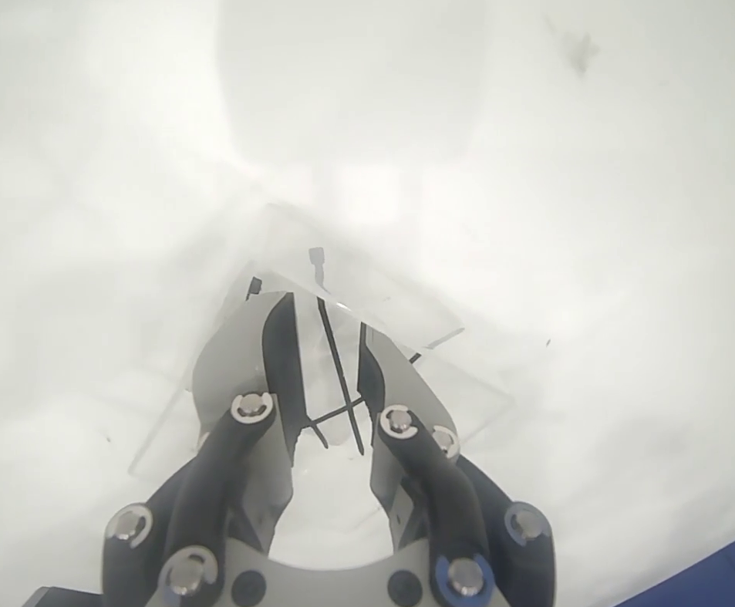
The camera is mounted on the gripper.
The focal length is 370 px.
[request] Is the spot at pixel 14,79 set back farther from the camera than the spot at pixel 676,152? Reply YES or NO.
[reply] NO
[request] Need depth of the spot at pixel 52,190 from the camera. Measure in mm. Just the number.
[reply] 105
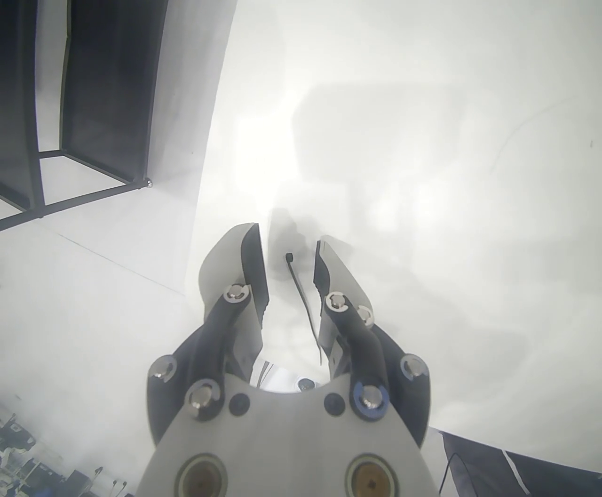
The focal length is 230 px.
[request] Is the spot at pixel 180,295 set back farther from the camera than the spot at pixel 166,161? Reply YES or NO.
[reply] YES
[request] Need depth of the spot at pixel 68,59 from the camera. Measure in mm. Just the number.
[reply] 691
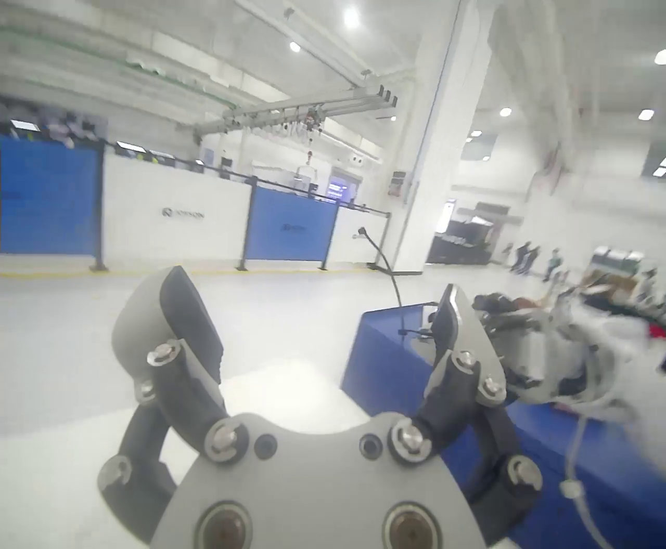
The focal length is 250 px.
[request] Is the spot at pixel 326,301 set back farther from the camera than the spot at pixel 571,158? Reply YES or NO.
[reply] NO
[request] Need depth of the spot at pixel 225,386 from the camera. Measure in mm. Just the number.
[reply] 519
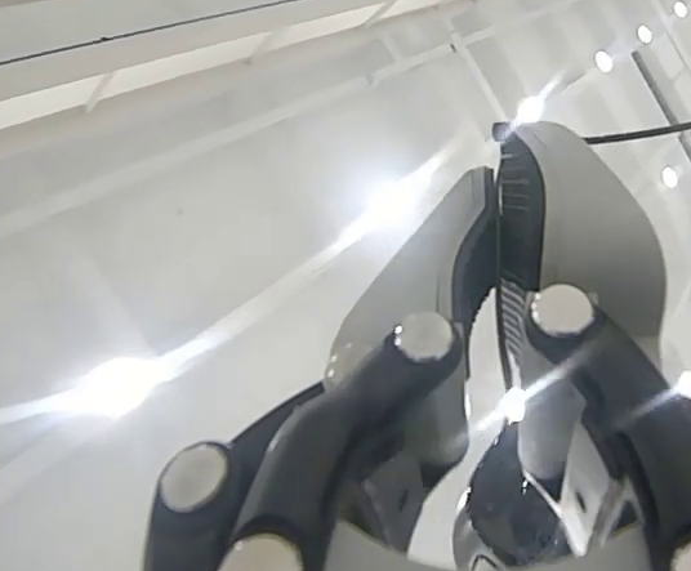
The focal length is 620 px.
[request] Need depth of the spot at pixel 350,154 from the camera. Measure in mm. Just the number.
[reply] 4575
